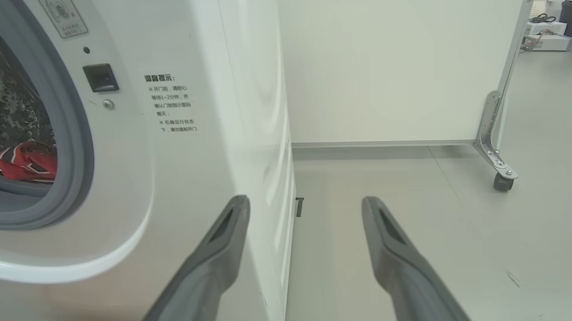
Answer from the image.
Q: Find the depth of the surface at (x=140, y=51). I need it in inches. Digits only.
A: 8
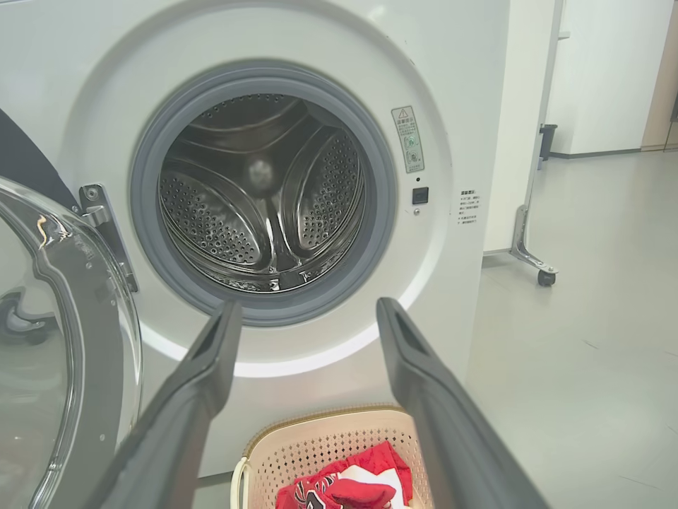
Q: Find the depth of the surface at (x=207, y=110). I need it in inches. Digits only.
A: 14
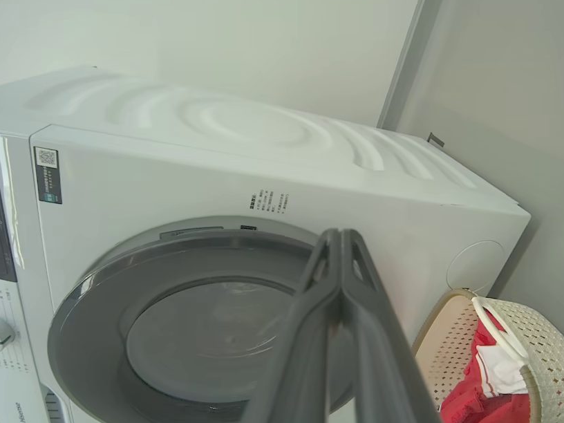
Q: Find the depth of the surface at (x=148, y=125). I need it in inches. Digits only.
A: 19
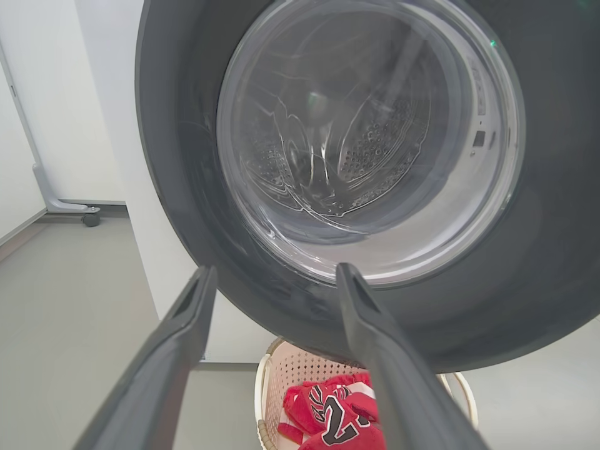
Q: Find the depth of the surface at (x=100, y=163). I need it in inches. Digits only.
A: 36
